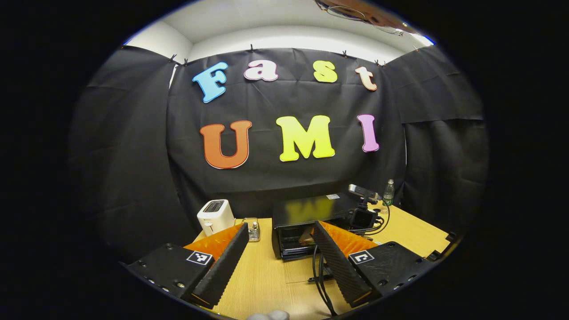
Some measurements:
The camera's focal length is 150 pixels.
Which is closer: pixel column 379, row 190, pixel column 226, row 155?

pixel column 226, row 155

What is the direct line distance between pixel column 226, row 155 and pixel column 194, row 107?

413 mm

Next: pixel column 294, row 218 or pixel column 204, row 99, which is closer to the camera?

pixel column 294, row 218

Give the depth of pixel column 194, row 107 relative to the camera.

680 mm

Give the depth of pixel column 268, row 109 relative to the camera.

753 mm

Is pixel column 285, row 79 nearer than 450 mm to the camera or not? Yes or no?

no

Give me the direct distance from pixel column 379, row 190 to pixel column 294, row 218.

836 mm

